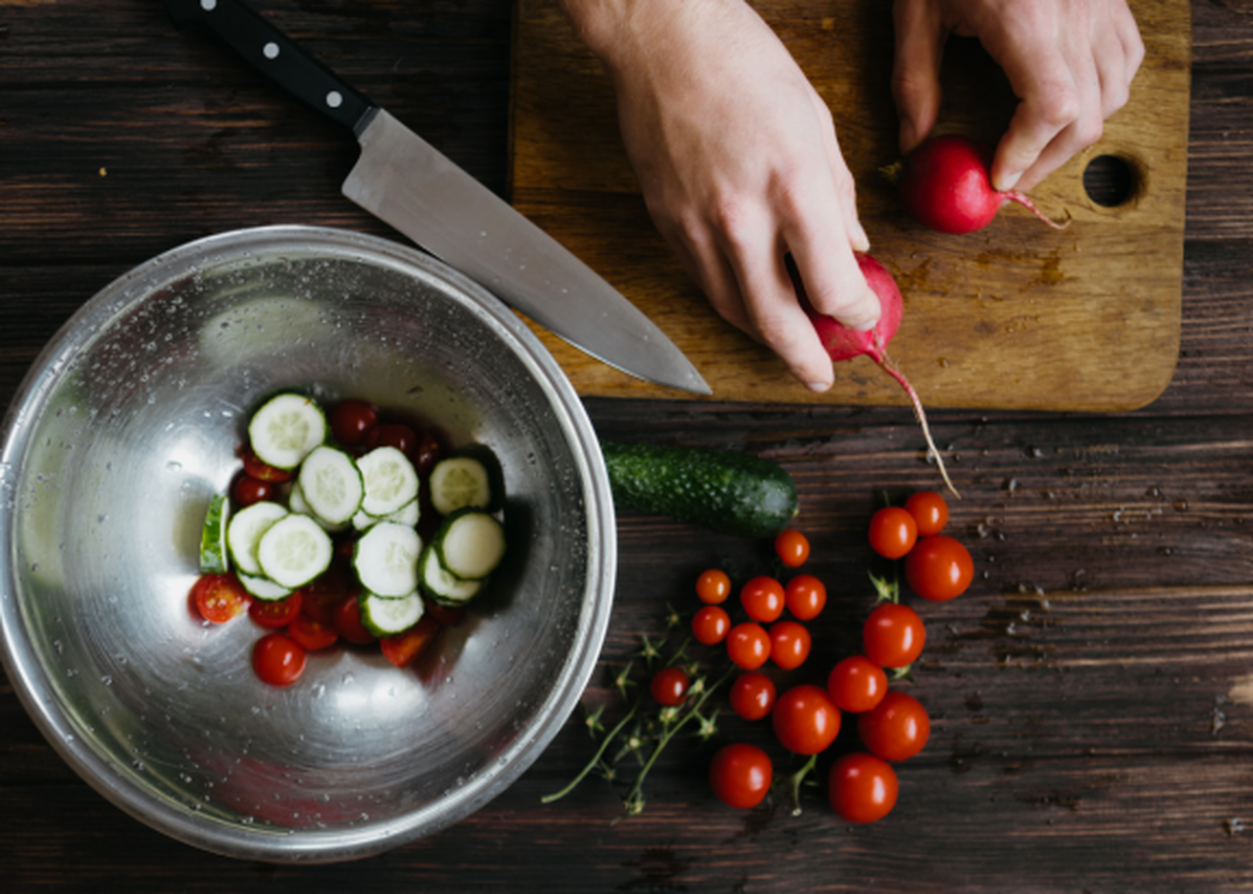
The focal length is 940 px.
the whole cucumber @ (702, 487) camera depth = 0.456 m
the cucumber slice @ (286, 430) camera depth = 0.441 m
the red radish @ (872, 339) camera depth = 0.430 m
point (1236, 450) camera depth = 0.503 m
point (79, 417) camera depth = 0.392 m
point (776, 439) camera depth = 0.492 m
